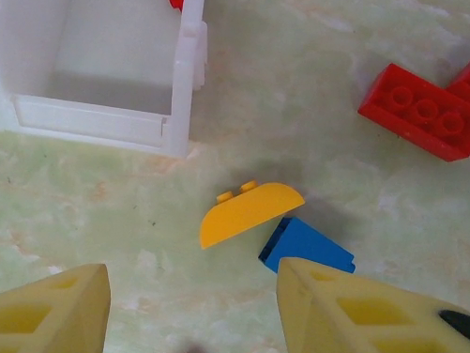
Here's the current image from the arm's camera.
the on-screen vertical direction for getting the red lego located at <417, 110> to the yellow lego located at <259, 204> is down
If the robot picked up the yellow lego located at <259, 204>, it would carry it to the red lego located at <417, 110> by moving it to the right in the frame.
